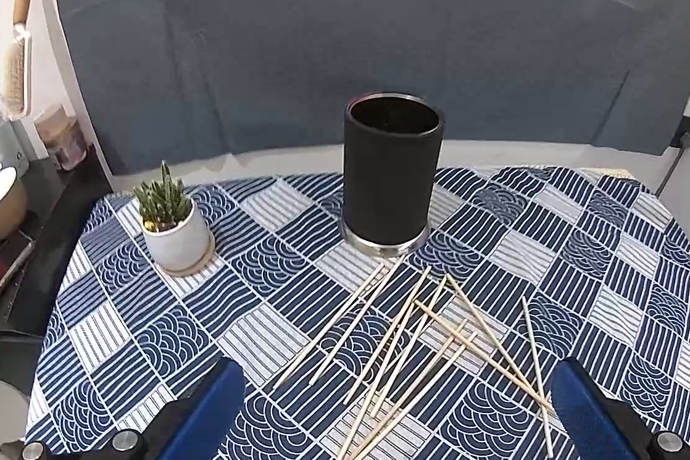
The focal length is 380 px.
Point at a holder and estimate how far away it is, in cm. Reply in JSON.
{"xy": [394, 174], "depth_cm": 37.8}
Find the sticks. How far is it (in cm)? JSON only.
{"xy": [406, 355], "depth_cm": 37.1}
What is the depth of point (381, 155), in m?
0.362
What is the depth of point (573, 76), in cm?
55.8
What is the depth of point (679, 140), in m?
0.706
